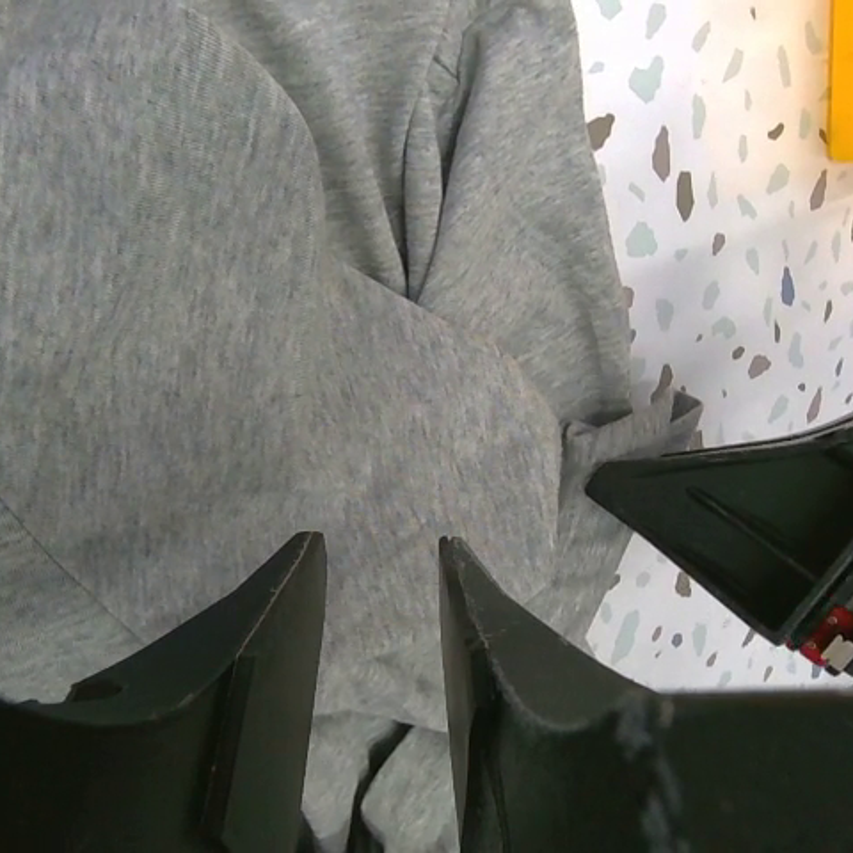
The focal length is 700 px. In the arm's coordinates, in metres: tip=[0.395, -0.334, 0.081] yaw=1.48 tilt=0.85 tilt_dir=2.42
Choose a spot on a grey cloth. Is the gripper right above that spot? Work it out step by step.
Grey cloth: pixel (212, 279)
Spot straight below the gripper: (290, 495)
Offset right in the image: about -0.020 m
Offset up in the image: about 0.056 m
Image right, in the arm's axes = (cos(yaw), sin(yaw)) = (cos(1.48), sin(1.48)) = (0.091, 0.996)
Image up, in the arm's axes = (-sin(yaw), cos(yaw)) = (-0.996, 0.091)
Move = offset right * image right + offset up * image up = -0.020 * (0.091, 0.996) + 0.056 * (-0.996, 0.091) = (-0.058, -0.015) m
Target = tip + move = (0.395, -0.334) + (-0.058, -0.015) = (0.337, -0.349) m
Length of the move = sqrt((-0.058)^2 + (-0.015)^2) = 0.060 m
Lined up (within 0.02 m)? 0.060 >= 0.02, so no
